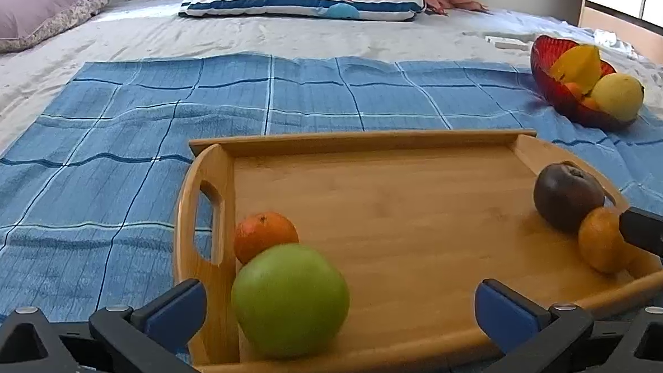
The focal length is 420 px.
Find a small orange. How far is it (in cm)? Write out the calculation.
Location: (265, 234)
Endpoints: (234, 245), (291, 222)
Span in the image = sqrt((291 - 234)^2 + (245 - 222)^2) = 61 px
Real span ≈ 3.8 cm
Depth = focal length * real span / span in the image = 420 * 3.8 / 61 = 26.2 cm
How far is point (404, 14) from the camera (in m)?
1.099
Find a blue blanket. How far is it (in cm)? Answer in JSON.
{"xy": [66, 175], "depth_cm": 34.4}
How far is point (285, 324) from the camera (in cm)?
18.4
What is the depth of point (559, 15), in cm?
172.4
